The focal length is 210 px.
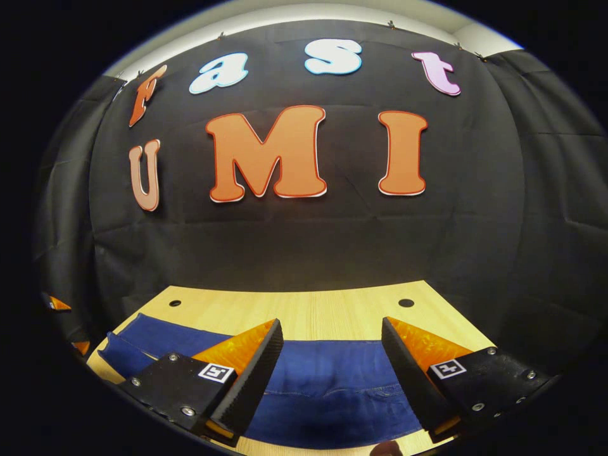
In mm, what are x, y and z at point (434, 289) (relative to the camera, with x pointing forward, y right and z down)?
(641, 503, 272)

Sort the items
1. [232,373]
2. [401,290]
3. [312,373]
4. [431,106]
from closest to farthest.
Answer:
[232,373], [312,373], [431,106], [401,290]

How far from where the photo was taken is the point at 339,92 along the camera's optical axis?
1.498 feet

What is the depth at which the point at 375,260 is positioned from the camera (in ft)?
2.017

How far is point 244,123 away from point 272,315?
643 mm

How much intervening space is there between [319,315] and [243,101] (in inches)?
29.75

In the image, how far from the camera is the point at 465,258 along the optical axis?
0.565 m

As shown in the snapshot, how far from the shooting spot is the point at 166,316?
1.721ft

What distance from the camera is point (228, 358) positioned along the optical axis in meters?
0.084

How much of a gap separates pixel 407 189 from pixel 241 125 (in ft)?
1.727

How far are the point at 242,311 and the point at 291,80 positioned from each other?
2.709 ft

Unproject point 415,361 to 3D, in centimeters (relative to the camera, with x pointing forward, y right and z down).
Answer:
(6.9, 5.4, 7.7)

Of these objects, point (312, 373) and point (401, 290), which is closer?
point (312, 373)

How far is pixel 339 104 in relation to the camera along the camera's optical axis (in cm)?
46.9

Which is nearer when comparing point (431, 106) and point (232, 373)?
point (232, 373)

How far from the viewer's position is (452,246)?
0.579 m

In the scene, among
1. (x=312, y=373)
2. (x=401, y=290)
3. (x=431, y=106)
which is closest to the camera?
(x=312, y=373)

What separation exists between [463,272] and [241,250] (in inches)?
31.75

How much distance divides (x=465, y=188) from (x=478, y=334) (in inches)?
20.57

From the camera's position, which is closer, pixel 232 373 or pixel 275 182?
pixel 232 373

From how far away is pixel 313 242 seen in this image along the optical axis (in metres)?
0.600

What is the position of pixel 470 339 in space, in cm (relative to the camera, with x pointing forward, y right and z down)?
(29.6, 40.0, 31.5)

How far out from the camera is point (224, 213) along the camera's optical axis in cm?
57.6
